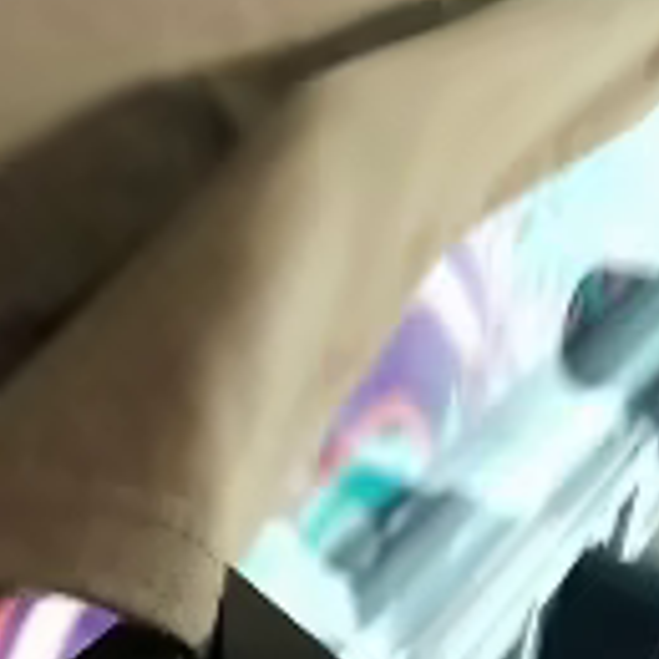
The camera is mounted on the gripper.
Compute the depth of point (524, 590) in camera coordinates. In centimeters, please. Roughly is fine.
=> 75 centimeters.
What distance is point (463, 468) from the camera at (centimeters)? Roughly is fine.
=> 67 centimeters.
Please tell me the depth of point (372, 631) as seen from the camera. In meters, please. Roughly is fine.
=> 0.59 meters.
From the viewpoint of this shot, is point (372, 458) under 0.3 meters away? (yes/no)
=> No.
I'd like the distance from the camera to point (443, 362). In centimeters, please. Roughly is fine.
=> 62 centimeters.
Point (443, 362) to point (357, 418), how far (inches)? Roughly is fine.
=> 3 inches.
